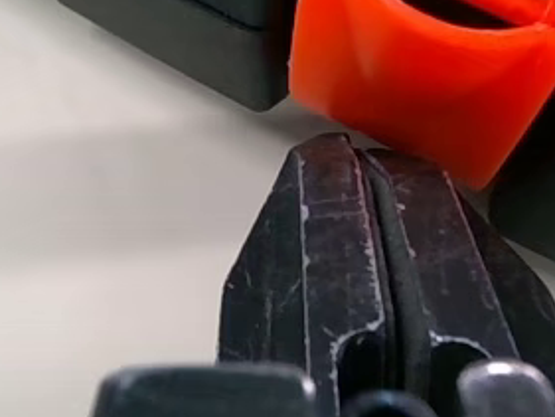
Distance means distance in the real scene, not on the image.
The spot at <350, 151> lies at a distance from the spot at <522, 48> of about 2.1 centimetres.
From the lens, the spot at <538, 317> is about 6.4 centimetres away.
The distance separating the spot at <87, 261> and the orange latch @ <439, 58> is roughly 6.2 centimetres.
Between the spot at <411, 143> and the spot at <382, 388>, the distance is 2.9 centimetres.
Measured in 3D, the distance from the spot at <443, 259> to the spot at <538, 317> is 0.9 centimetres.
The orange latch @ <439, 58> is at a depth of 7.0 centimetres.
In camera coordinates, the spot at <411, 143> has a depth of 8.3 centimetres.
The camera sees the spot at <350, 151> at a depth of 7.9 centimetres.
